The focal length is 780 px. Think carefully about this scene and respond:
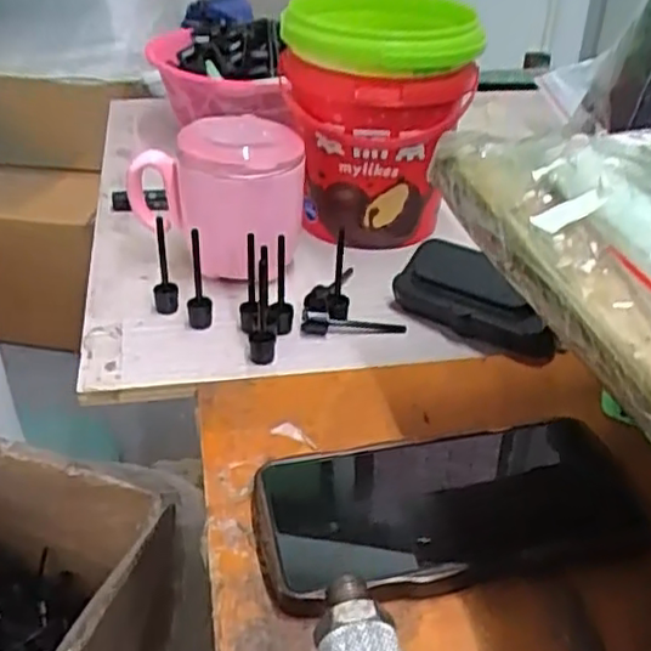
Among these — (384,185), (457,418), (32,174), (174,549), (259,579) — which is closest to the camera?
(259,579)

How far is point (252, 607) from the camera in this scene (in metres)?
0.312

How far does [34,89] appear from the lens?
140.7 cm

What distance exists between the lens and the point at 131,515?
2.461 feet

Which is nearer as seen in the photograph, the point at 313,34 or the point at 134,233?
the point at 313,34

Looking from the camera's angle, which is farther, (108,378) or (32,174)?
(32,174)

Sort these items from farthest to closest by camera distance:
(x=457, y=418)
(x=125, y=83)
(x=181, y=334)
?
(x=125, y=83)
(x=181, y=334)
(x=457, y=418)

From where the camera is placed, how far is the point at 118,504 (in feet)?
2.439

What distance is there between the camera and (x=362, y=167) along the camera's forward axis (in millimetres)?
518

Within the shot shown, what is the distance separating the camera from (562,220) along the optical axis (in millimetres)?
277

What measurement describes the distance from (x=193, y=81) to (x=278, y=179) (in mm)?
227

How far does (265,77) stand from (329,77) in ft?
0.605

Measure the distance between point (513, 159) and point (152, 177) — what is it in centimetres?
32.7

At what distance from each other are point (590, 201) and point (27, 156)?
1.477m

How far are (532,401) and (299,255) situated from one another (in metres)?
0.206

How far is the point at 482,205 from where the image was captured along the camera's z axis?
31.1 centimetres

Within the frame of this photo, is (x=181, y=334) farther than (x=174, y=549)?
No

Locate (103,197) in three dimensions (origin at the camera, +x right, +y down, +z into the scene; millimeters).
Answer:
(-172, -100, 609)

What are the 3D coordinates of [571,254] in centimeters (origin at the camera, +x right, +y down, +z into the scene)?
(8.3, -2.4, 26.3)

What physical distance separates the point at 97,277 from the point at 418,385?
0.227 meters

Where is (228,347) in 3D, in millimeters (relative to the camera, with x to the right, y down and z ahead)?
(-57, 13, 463)

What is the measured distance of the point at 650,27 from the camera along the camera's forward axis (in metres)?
0.414

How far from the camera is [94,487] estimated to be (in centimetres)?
73.3
